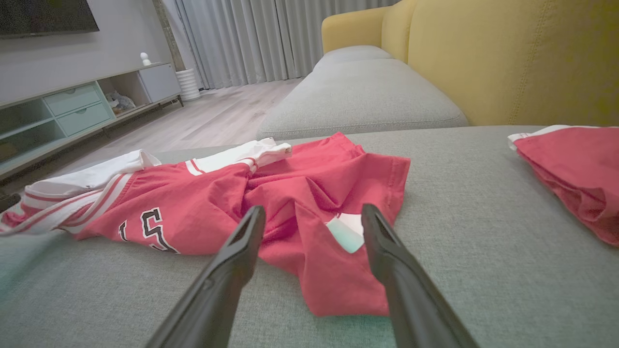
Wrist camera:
Operator: Tell me how far it is between point column 209, row 78 and the yellow backrest at column 508, row 58. In cm, please.
Robot: 405.1 cm.
Operator: The white label at column 346, row 232 is it farther from camera than the yellow backrest at column 508, row 58? (yes/no)
Robot: No.
Operator: Distance of point column 209, row 78 from the lens, in cm?
Robot: 367.0 cm.
Operator: Point column 232, row 92 is it farther from camera than point column 541, row 286? (yes/no)
Robot: Yes.
Operator: Answer this for the image: point column 273, row 83 closer to the camera than point column 241, row 275? (yes/no)
Robot: No.
